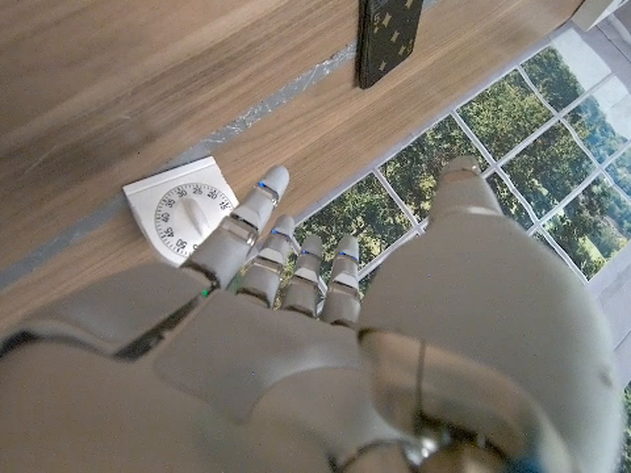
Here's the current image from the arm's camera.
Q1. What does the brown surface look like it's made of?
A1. It looks like wood or a wood-grain laminate.

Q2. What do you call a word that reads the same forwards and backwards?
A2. A palindrome

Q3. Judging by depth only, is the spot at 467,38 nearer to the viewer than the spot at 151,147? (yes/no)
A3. no

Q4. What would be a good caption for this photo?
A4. A robot hand hovers near a white dial timer.

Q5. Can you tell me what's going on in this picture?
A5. A grey robotic hand reaches over a wood-grain surface with a white dial timer and a dark patterned object on it, beside a printed scene of greenery behind a white grid.

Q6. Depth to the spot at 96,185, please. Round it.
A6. 23cm

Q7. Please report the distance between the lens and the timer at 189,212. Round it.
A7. 25cm

